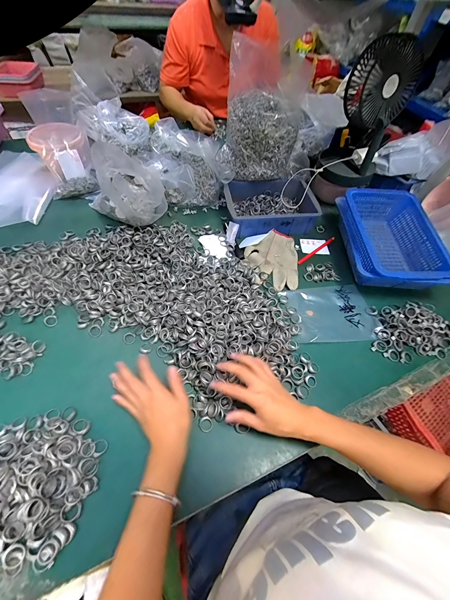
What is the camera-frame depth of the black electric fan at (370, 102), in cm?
63.8
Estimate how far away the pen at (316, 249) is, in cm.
66.2
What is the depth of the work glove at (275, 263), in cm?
62.2
